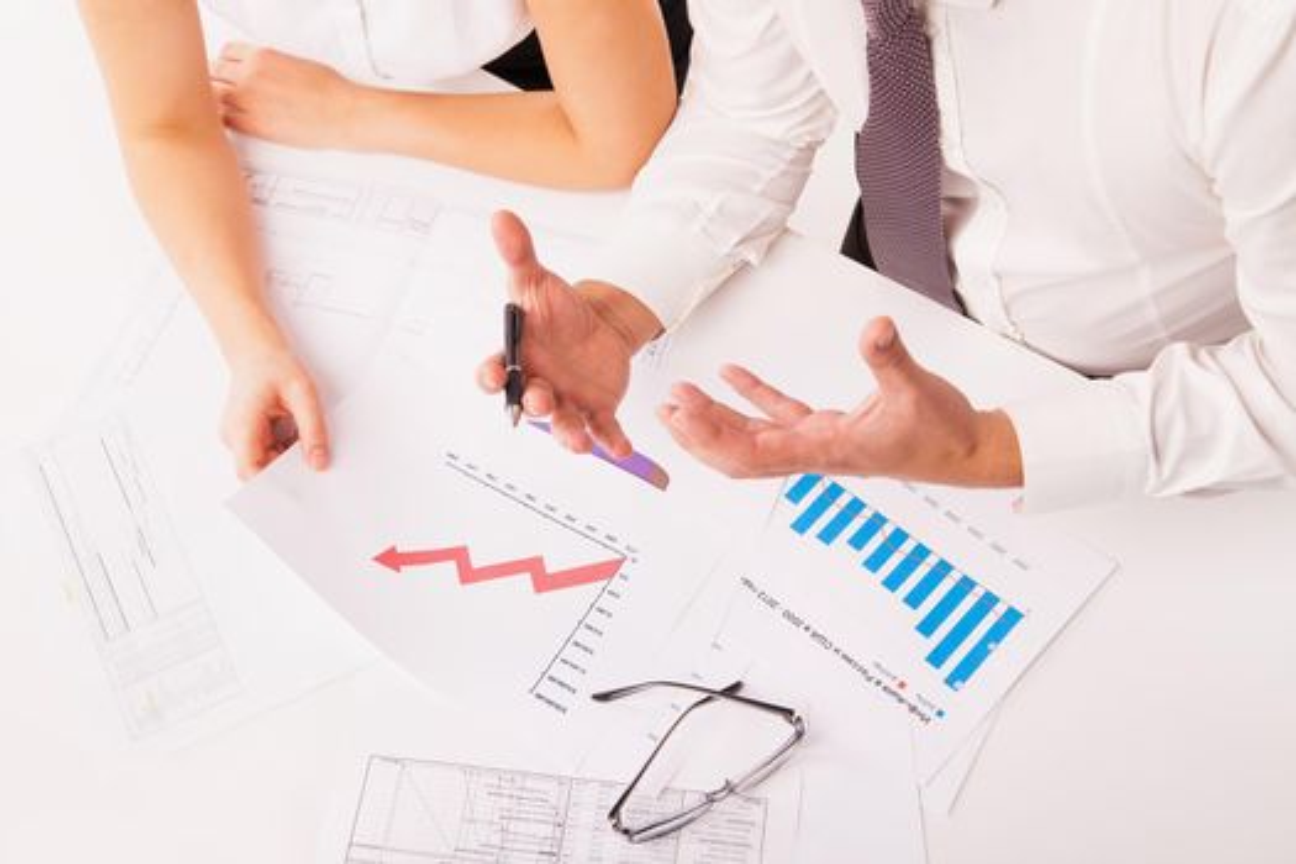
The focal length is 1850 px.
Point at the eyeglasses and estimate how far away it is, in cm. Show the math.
Position in the image: (724, 786)
Edge pixels: (608, 818), (786, 707)
Size in pixels = √((786 - 608)² + (818 - 707)²) = 210 px
Real size ≈ 12.6 cm
Depth = focal length × real size / size in pixels = 1850 × 12.6 / 210 = 111.0 cm
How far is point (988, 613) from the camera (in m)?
1.138
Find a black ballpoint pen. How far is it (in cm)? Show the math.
Position in the image: (512, 361)
Edge pixels: (512, 304), (514, 425)
Size in pixels = √((514 - 512)² + (425 - 304)²) = 121 px
Real size ≈ 7.4 cm
Depth = focal length × real size / size in pixels = 1850 × 7.4 / 121 = 113.1 cm
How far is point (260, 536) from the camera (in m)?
1.194
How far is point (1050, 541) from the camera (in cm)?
115.5
